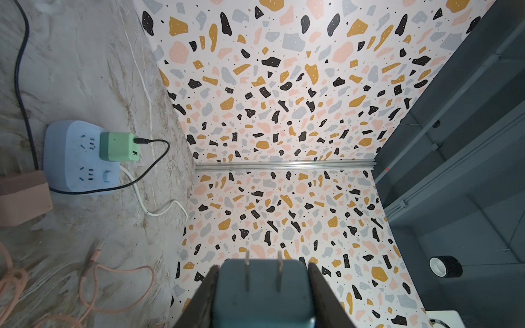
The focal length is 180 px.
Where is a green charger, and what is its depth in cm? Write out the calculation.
Pixel: (119, 146)
Endpoints: (119, 161), (120, 132)
Size in pixels = sqrt((120 - 119)^2 + (161 - 132)^2) = 29 px
Real size ≈ 4.2 cm
Distance = focal length * real size / size in pixels = 180 * 4.2 / 29 = 26.1 cm
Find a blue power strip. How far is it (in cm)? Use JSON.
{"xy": [71, 158], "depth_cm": 23.7}
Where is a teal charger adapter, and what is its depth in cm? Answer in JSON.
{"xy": [264, 295], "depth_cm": 7.4}
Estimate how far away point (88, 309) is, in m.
0.287
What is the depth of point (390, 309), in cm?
70.9
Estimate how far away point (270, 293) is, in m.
0.074
